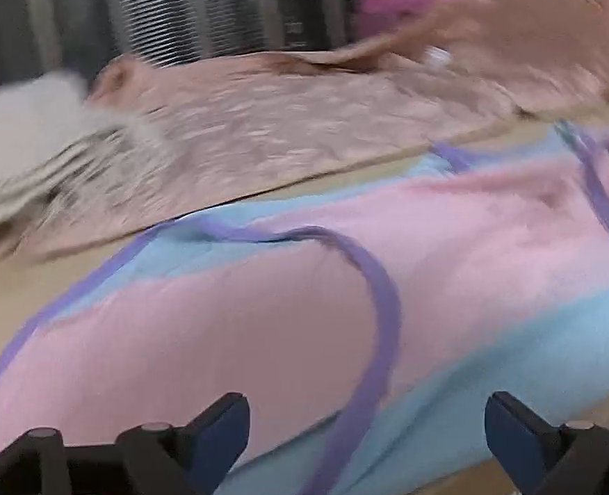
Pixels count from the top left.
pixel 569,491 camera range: 64 mm
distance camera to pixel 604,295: 233 mm
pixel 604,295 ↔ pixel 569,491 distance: 203 mm
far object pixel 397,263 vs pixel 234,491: pixel 397,263
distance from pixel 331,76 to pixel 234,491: 714 mm
